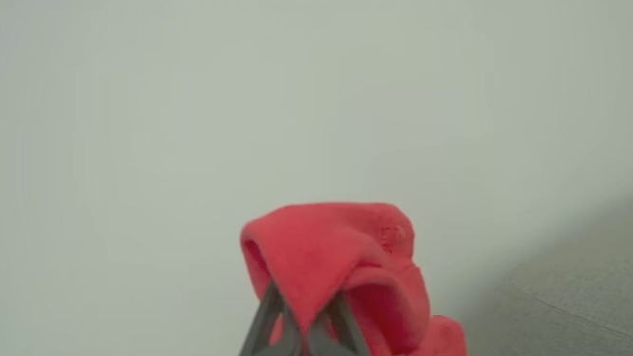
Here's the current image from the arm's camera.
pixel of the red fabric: x=340, y=259
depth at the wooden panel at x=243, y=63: not in the image
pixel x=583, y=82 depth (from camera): 65.2 centimetres
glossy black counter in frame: N
